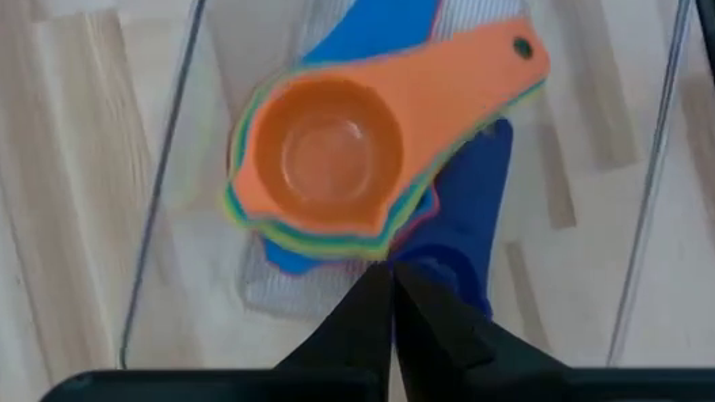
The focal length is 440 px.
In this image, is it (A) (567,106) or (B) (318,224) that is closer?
(B) (318,224)

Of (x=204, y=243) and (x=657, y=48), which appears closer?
(x=204, y=243)

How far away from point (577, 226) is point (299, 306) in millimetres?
160

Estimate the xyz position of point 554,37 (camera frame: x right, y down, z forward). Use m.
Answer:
(0.111, -0.092, 0.249)

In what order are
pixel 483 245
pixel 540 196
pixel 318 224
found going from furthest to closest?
pixel 540 196, pixel 483 245, pixel 318 224

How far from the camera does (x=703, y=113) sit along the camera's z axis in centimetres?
25.4

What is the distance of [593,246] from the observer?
24.7 centimetres

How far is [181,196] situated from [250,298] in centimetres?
6.6

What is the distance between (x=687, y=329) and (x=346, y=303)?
0.26 meters

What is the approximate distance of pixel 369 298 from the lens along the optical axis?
0.08m

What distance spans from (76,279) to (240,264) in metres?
0.09

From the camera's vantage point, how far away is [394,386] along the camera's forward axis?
238 millimetres

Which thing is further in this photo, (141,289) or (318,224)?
(141,289)

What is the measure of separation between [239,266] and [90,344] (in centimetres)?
8.9

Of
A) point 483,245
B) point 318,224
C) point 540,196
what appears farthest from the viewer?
point 540,196

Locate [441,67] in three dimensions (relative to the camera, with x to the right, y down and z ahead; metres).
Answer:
(0.032, -0.050, 0.167)

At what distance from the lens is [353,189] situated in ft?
0.55

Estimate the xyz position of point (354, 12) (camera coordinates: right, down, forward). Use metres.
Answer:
(-0.001, -0.077, 0.179)

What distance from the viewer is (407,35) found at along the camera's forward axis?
0.18 meters

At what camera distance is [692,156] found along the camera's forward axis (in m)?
0.25

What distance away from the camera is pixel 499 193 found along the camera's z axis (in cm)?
23.3

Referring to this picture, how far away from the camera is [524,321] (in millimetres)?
243

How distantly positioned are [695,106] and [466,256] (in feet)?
0.55
